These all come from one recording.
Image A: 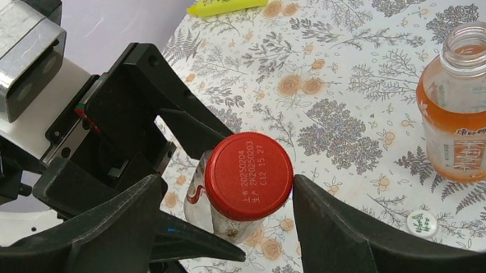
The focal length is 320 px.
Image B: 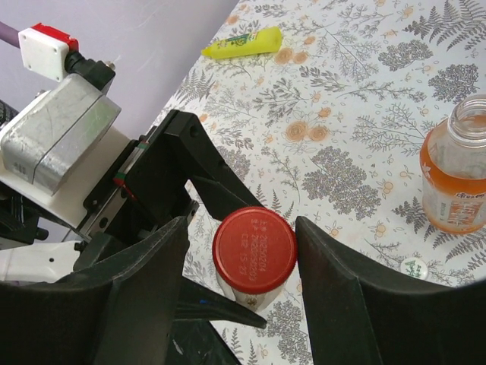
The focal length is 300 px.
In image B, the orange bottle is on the right.
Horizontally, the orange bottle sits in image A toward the right.
